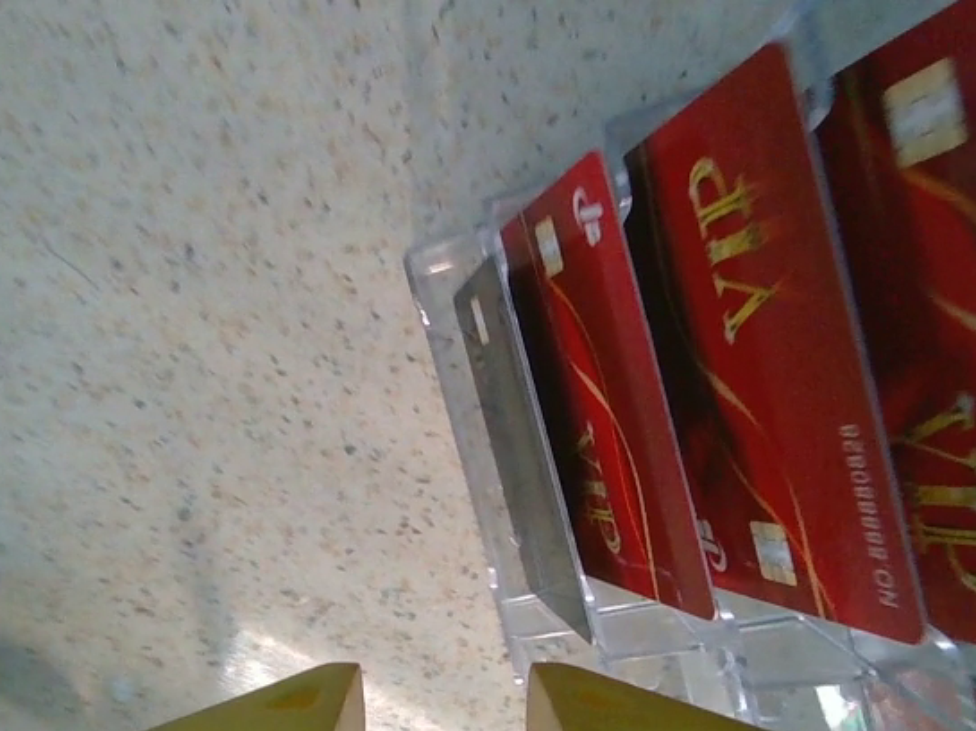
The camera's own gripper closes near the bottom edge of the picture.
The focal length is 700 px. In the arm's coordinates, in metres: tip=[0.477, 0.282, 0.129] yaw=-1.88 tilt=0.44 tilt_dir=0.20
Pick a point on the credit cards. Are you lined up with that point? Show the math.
Credit cards: pixel (753, 343)
Where the gripper would land: (523, 539)
Offset right in the picture ≈ 0.044 m
Offset up in the picture ≈ 0.048 m
Picture right, in the arm's axes = (cos(yaw), sin(yaw)) = (cos(-1.88), sin(-1.88)) = (-0.304, -0.953)
Picture up, in the arm's axes = (-sin(yaw), cos(yaw)) = (0.953, -0.304)
Move = offset right × picture right + offset up × picture up = 0.044 × (-0.304, -0.953) + 0.048 × (0.953, -0.304) = (0.032, -0.057) m
New position = tip + move = (0.477, 0.282) + (0.032, -0.057) = (0.509, 0.225) m
Distance to move = √(0.032² + (-0.057)²) = 0.065 m
Lined up (within 0.02 m)? 0.065 ≥ 0.02, so no
